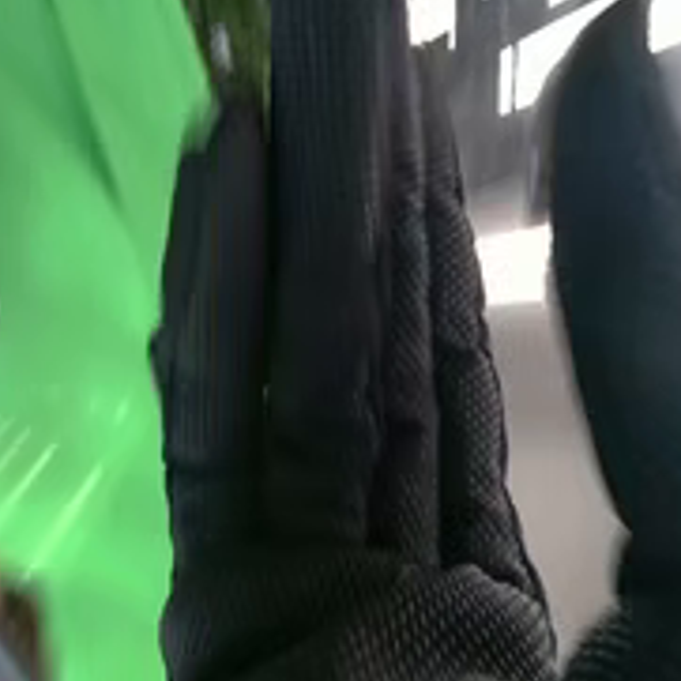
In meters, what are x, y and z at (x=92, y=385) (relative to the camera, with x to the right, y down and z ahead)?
(-0.617, 0.063, 1.045)

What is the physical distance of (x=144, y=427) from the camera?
1138 millimetres

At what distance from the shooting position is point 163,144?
1.161 metres

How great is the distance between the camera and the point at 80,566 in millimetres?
1032

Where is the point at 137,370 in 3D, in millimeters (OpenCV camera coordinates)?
(-541, 45, 1123)

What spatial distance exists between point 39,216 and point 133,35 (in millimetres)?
358

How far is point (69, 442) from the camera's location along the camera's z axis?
101.0cm

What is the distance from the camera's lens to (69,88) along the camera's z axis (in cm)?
99.7

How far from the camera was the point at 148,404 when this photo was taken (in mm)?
1144

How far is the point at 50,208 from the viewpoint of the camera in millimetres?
973

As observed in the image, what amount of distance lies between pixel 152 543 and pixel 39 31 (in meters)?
0.760

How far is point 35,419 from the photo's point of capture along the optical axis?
959 mm

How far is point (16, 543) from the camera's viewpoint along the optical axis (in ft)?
3.065

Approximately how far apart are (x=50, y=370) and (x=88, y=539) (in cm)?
25.2

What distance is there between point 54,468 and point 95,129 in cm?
47.1

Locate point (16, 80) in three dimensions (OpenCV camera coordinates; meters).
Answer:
(-0.718, -0.324, 0.917)

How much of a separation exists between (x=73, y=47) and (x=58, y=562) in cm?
69.3

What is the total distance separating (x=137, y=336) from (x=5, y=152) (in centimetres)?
36.6
